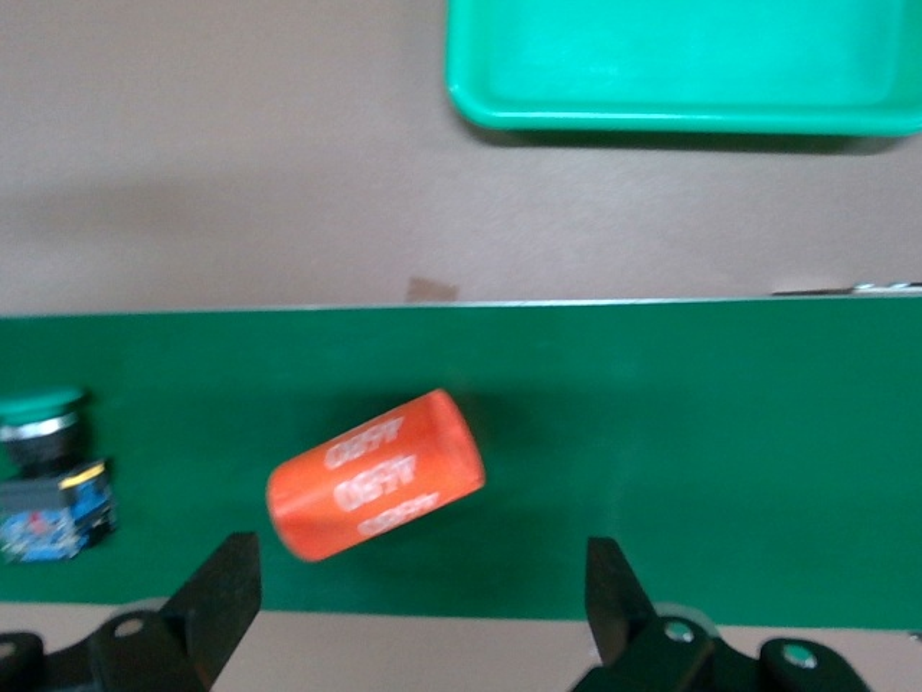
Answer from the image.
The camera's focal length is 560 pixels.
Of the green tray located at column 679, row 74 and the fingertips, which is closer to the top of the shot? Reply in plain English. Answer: The green tray located at column 679, row 74 is closer to the top edge than the fingertips.
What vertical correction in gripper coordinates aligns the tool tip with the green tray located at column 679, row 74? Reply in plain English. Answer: The up/down move of the end effector in its own frame that lines it up with the green tray located at column 679, row 74 is 19.0cm up.
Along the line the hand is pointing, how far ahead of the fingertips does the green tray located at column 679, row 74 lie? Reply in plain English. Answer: In the gripper's forward direction, the gap from the tips to the green tray located at column 679, row 74 measures 15.5cm.
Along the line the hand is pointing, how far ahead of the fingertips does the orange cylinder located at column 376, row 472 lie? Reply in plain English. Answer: In the gripper's forward direction, the gap from the tips to the orange cylinder located at column 376, row 472 measures 3.3cm.
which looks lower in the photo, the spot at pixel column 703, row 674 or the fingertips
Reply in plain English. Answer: In the photo, the spot at pixel column 703, row 674 appears lower than the fingertips.
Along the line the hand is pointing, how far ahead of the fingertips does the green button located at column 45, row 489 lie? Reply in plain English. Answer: In the gripper's forward direction, the gap from the tips to the green button located at column 45, row 489 measures 9.0cm.
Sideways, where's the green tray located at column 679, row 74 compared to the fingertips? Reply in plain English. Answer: Seen from the wrist camera, the green tray located at column 679, row 74 is offset from the fingertips by 12.8cm right.
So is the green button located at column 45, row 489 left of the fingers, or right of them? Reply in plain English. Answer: To bring the tool in line with the green button located at column 45, row 489, nudge it left.
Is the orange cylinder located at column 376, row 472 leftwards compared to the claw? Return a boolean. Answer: True
